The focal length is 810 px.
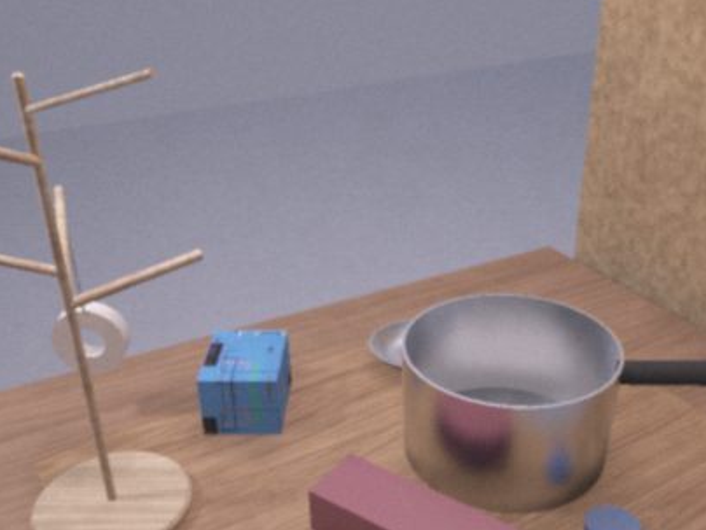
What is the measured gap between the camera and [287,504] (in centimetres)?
71.9

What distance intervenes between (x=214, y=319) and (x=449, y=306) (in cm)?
197.2

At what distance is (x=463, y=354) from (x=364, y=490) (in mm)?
229

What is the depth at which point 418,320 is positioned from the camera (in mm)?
789

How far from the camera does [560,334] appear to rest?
2.675 ft

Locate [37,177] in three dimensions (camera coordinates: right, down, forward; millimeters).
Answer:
(-224, -61, 580)

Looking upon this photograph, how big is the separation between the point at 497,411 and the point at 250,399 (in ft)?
0.85

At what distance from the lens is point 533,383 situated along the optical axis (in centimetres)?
85.5

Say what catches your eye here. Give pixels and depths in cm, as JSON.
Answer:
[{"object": "box", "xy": [245, 383], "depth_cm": 78.5}, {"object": "pot", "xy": [537, 371], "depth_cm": 84.7}]

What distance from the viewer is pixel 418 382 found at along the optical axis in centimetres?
69.9

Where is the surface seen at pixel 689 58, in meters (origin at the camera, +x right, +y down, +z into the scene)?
(0.405, -0.247, 0.987)

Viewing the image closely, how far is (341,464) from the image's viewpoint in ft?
2.30

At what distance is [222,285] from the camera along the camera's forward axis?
292.3 cm

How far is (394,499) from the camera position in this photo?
658mm

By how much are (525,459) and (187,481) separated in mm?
303
